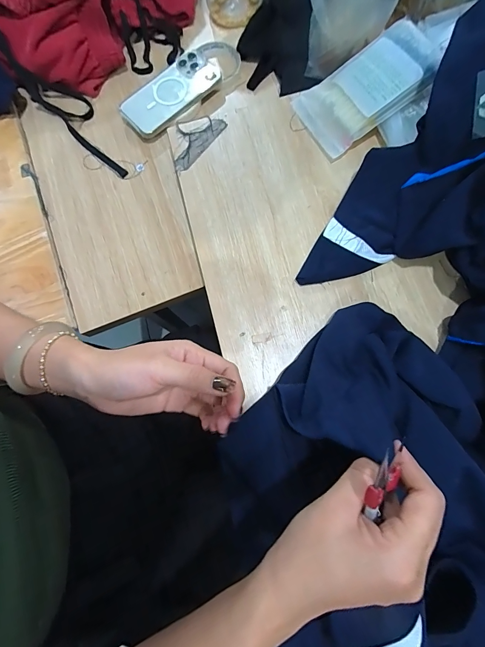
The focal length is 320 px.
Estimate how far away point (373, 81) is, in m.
0.415
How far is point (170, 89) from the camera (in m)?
0.506
